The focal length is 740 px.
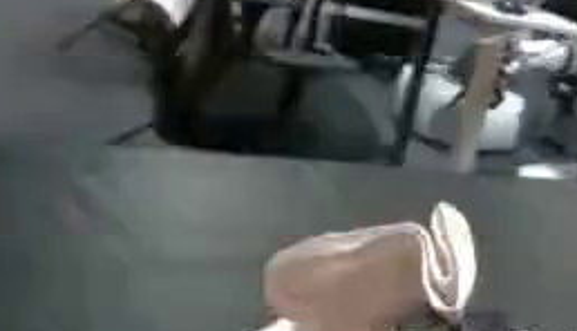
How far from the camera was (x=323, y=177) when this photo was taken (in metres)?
0.626

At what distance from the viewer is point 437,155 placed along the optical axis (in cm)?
287.2

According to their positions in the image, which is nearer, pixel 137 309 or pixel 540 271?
pixel 137 309

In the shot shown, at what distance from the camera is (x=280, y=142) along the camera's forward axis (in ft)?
5.743

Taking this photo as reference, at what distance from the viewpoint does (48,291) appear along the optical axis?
0.437 meters

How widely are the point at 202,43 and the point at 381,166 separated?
45.08 inches

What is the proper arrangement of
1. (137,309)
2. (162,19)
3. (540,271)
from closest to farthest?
(137,309), (540,271), (162,19)

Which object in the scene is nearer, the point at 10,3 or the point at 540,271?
the point at 540,271

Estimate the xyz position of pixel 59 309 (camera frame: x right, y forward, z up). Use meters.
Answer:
(-0.120, 0.424, -0.077)

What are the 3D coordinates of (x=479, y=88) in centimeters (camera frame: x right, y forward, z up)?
(51.4, 192.4, 20.7)

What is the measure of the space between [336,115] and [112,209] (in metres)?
1.273

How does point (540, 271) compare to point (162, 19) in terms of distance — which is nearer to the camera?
point (540, 271)

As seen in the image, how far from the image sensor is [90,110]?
2.836 metres

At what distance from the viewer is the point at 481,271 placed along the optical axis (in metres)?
0.526

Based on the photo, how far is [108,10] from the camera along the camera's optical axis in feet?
13.004

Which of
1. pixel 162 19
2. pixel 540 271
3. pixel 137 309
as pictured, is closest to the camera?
pixel 137 309

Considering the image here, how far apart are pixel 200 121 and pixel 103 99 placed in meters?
1.327

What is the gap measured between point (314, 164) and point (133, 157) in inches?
5.84

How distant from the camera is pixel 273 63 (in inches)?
64.09

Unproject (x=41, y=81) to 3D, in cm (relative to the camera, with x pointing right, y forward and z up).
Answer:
(-92.1, 300.1, 32.3)

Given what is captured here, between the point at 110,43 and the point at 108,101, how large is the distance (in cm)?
72.6

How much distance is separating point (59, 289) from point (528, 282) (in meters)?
0.312

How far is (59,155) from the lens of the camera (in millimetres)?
587
